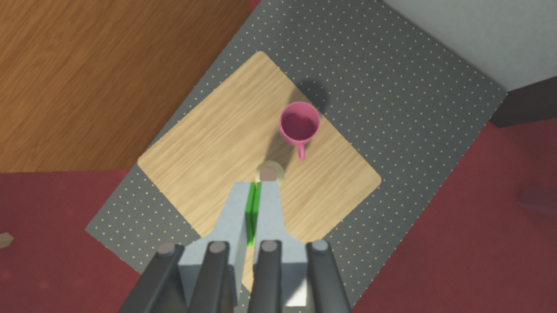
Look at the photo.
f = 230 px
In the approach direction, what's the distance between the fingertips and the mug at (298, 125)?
~41.8 cm

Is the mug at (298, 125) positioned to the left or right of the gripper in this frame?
right

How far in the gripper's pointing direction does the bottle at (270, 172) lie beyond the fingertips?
~23.8 cm

